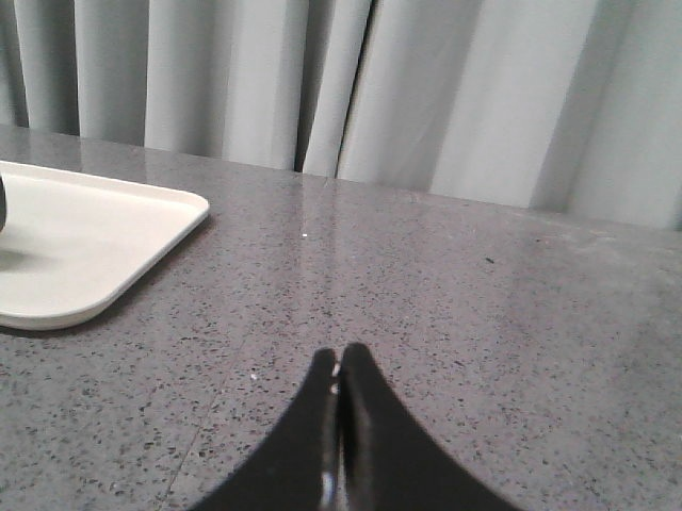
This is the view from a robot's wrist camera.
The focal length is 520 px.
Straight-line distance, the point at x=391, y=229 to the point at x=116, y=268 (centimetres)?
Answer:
~25.1 cm
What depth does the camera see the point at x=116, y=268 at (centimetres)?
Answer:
~35.0 cm
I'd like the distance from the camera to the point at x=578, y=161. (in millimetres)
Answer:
~644 mm
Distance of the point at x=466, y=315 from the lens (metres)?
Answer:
~0.360 m
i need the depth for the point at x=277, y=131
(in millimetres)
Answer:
~626 mm
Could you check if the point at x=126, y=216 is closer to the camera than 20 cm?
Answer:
nope
